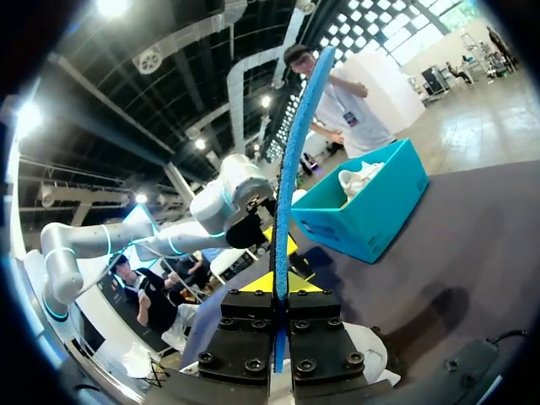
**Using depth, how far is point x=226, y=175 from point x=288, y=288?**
0.372 m.

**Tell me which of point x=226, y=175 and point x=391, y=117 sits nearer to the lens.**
Point x=226, y=175.

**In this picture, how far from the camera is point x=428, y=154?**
2.023 m.

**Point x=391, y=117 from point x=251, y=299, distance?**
5.677 m.

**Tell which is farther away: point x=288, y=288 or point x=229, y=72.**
Point x=229, y=72.

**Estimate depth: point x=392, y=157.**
0.323 m.

